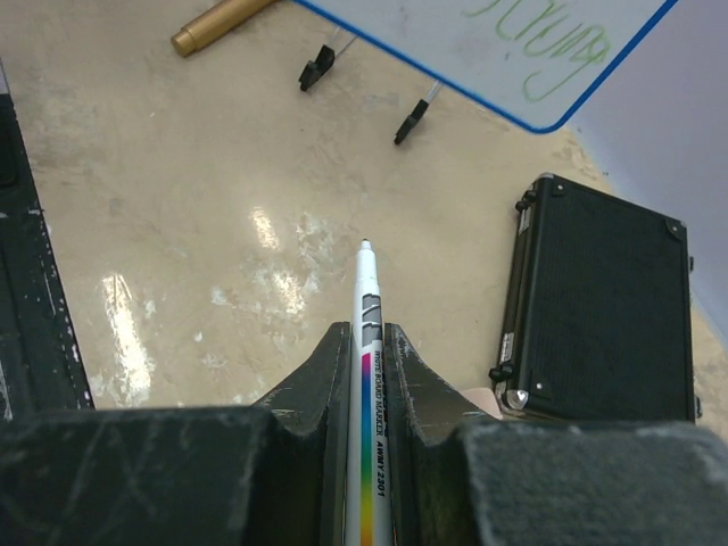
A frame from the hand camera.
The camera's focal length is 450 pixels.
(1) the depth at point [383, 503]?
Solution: About 3.7 inches
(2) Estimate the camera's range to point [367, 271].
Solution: About 6.4 inches
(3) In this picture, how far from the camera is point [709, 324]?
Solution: About 23.3 inches
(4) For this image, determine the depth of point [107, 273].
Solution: About 18.4 inches
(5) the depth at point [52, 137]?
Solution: About 20.3 inches
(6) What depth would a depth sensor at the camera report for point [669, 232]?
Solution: About 21.8 inches
